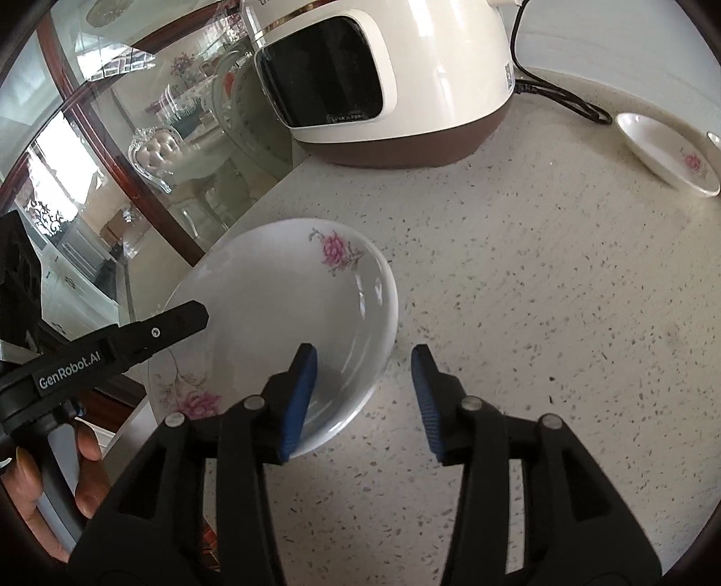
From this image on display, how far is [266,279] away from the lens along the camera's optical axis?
0.531 feet

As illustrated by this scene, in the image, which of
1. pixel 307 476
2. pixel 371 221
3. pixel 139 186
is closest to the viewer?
pixel 307 476

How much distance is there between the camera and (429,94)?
14.4 cm

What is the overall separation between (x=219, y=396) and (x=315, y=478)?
7.1 centimetres

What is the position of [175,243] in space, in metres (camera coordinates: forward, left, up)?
(0.324, 0.268, 0.060)

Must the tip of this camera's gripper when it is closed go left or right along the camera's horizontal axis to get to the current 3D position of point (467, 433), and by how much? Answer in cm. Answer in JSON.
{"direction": "right", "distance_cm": 2.8}

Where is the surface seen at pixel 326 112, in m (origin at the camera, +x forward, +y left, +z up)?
(0.163, 0.027, 0.119)

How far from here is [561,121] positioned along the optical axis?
8.39 inches

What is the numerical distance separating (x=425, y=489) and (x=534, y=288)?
0.341ft

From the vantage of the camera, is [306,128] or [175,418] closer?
[175,418]

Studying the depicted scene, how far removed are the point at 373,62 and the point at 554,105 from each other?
28.1 centimetres

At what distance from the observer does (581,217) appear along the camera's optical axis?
135 mm

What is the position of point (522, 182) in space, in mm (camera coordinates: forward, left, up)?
(168, -114, 75)

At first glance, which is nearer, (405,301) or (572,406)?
(572,406)

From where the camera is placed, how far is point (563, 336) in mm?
101

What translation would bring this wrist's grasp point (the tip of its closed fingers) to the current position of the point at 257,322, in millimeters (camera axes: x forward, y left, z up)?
(22, 63, 15)

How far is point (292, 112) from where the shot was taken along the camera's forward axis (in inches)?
7.04

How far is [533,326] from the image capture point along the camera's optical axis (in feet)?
0.358

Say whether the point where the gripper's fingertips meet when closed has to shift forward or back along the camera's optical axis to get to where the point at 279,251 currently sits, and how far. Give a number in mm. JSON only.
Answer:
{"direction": "forward", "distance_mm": 31}

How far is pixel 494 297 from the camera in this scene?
12.4cm

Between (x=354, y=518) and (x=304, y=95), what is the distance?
9.50 inches

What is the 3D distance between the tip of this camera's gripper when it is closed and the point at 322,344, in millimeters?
23

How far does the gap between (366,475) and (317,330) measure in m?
0.073

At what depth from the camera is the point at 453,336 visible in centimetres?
12.0

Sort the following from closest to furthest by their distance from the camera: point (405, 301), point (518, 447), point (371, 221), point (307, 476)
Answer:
point (518, 447) < point (307, 476) < point (405, 301) < point (371, 221)

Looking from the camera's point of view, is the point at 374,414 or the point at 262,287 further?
the point at 262,287

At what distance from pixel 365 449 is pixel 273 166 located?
1.970 ft
